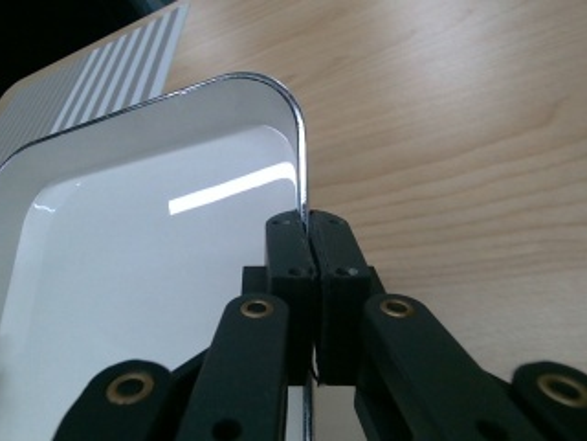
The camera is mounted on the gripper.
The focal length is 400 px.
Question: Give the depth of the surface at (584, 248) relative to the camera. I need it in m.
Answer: 0.150

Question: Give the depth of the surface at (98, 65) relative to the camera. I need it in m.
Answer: 0.464

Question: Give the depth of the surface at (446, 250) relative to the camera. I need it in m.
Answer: 0.169

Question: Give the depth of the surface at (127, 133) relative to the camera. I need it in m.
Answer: 0.159

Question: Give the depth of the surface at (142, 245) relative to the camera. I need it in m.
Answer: 0.146

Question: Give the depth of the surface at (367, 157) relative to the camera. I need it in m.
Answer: 0.215

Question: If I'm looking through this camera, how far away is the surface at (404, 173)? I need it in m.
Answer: 0.200

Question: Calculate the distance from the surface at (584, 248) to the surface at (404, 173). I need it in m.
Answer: 0.079

